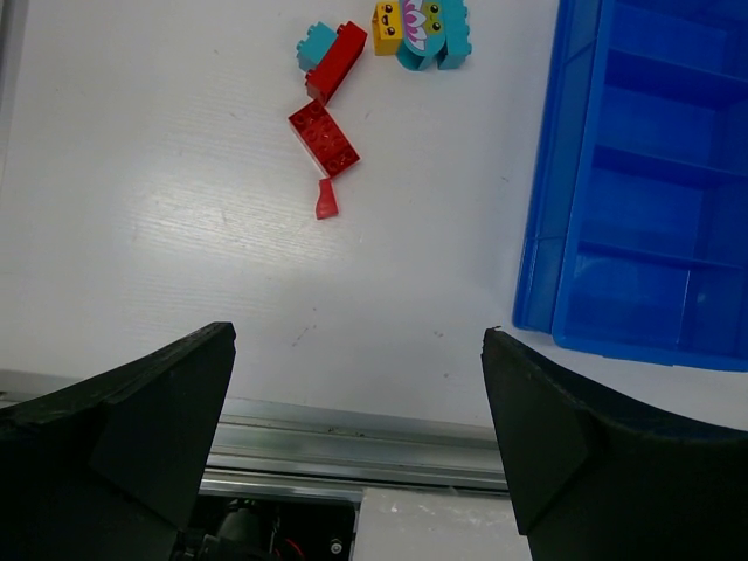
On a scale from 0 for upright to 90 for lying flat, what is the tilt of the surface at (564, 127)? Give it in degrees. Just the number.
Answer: 6
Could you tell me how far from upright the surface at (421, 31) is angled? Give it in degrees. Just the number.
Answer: 89
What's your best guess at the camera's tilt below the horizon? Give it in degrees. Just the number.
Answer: 81
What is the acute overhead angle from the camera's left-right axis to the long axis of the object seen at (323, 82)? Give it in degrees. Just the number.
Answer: 57
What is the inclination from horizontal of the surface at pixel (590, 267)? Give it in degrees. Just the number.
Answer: 1
